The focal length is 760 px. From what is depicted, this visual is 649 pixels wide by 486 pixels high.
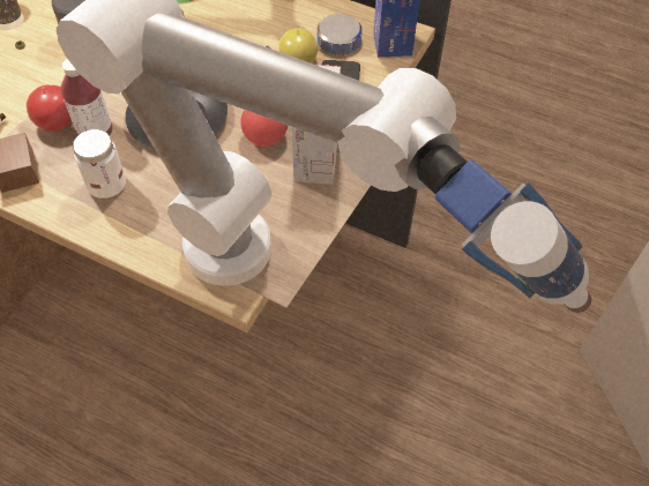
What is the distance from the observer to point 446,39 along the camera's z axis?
2.656 metres

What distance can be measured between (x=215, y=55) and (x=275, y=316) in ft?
4.028

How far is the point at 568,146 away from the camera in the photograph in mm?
2385

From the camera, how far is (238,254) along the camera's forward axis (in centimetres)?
114.3

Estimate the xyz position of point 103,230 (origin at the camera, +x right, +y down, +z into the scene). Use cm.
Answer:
(-35.3, -2.0, 121.3)

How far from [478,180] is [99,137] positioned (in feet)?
2.076

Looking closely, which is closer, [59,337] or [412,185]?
[412,185]

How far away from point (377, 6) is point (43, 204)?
690 mm

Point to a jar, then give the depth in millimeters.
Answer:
(98,164), 1178 millimeters

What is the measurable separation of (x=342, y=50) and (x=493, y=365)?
0.949m

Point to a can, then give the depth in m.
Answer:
[338,35], 1.425 m

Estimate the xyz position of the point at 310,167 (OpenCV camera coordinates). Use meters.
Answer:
(-0.023, -0.122, 1.238)

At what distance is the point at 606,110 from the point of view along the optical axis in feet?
8.111

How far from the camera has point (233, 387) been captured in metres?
1.922

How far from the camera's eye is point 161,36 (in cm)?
87.7

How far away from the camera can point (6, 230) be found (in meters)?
1.879

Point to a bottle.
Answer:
(84, 102)

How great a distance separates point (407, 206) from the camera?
2.010 meters

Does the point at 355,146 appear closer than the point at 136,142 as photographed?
Yes

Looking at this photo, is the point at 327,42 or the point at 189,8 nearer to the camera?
the point at 327,42
